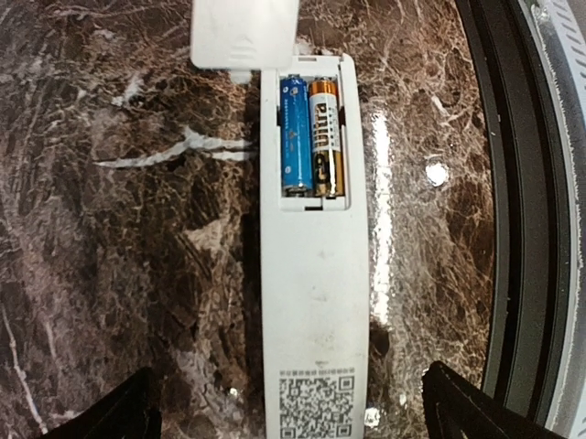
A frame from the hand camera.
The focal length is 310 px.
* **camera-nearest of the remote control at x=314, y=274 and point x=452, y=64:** the remote control at x=314, y=274
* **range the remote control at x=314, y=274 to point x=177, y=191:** 2.5 in
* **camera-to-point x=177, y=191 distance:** 4.8 in
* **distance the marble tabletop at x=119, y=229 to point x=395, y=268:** 4.5 in
